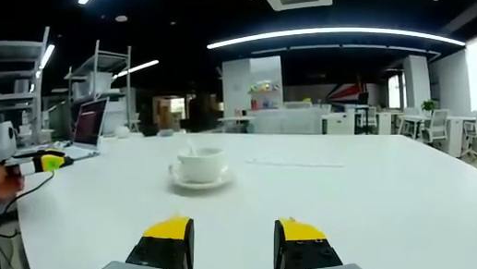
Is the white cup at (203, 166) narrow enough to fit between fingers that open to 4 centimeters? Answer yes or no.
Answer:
No.
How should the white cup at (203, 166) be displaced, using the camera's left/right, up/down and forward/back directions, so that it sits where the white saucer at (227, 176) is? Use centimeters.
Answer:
Right: 4.4 centimeters, down: 3.2 centimeters, forward: 5.9 centimeters.
